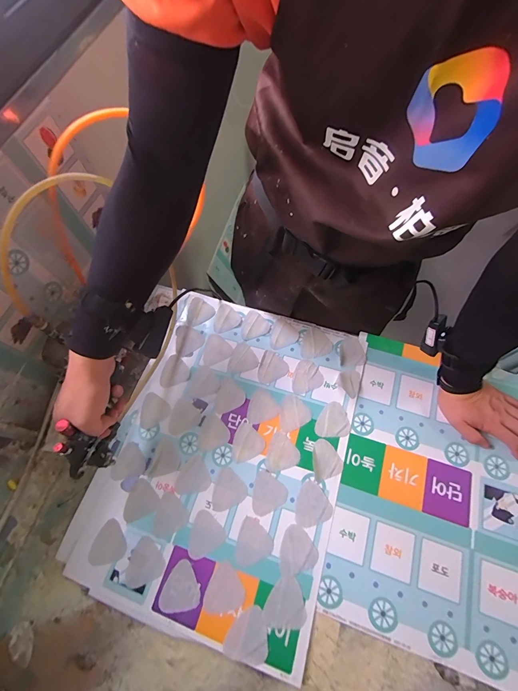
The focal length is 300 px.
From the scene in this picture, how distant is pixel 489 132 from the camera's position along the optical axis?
0.20 meters

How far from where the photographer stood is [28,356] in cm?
52.3

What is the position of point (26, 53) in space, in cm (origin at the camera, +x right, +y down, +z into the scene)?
(-31.0, -38.8, 40.6)

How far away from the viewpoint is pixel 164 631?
16.99 inches

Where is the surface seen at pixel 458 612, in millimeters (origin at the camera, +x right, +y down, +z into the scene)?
(292, 391, 446)

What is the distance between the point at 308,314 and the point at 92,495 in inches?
19.78

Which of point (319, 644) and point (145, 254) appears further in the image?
point (319, 644)

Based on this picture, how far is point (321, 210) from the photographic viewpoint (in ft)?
1.04

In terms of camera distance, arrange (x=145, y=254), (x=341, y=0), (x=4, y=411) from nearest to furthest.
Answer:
(x=341, y=0)
(x=145, y=254)
(x=4, y=411)

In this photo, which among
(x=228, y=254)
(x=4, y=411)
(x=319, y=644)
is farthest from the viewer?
(x=228, y=254)

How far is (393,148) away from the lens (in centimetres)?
27.4

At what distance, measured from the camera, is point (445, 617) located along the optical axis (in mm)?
444

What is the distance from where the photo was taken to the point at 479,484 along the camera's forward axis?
0.51 metres

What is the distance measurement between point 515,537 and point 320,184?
23.86 inches

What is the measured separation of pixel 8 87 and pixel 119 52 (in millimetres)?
234

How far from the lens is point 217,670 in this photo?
1.395 feet

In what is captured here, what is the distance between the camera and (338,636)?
1.423 feet

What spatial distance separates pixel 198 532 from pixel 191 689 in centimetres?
18.7

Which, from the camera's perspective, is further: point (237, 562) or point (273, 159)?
point (237, 562)

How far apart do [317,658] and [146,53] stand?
70.3cm

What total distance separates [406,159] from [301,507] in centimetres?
48.9

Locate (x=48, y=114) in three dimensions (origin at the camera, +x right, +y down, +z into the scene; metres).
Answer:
(-0.313, -0.344, 0.453)

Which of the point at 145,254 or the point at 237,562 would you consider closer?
the point at 145,254
